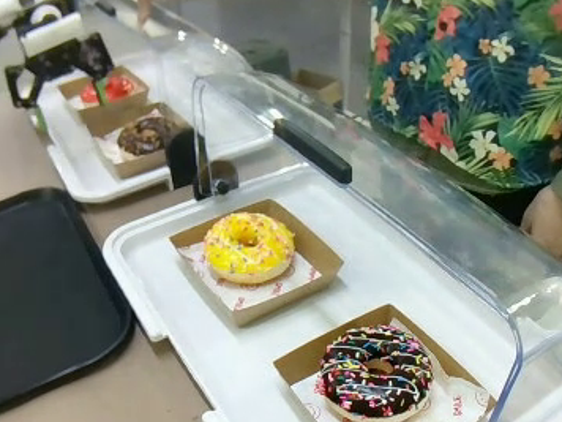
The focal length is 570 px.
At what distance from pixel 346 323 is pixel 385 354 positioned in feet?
0.164

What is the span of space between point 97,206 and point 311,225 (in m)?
0.278

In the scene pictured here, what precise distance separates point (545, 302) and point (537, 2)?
0.395 metres

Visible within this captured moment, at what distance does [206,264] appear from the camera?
58.4 centimetres

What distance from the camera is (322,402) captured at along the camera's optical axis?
1.420 feet

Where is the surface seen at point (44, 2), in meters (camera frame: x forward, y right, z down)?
(0.653, -0.296, -0.270)

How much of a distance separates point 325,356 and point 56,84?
2.665 feet

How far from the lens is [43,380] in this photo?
487 millimetres

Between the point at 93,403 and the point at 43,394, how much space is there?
0.175ft

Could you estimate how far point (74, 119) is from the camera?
35.55 inches

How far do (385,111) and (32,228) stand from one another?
0.522 metres

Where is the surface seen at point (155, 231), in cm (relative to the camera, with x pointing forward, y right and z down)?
(63.0, -14.0, 2.1)

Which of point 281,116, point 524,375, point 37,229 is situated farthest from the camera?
point 37,229

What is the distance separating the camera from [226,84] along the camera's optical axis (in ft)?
1.798

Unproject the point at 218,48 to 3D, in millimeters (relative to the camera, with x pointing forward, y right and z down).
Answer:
(649, -72, -190)

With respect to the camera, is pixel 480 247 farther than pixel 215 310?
No

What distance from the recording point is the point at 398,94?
0.793 meters

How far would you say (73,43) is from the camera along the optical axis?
67.2cm

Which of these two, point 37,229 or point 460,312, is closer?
point 460,312

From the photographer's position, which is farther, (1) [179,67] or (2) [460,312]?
(1) [179,67]

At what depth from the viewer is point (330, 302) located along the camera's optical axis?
549 mm

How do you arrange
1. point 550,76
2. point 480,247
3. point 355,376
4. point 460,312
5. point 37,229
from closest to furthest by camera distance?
point 480,247, point 355,376, point 460,312, point 550,76, point 37,229

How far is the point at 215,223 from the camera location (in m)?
0.603
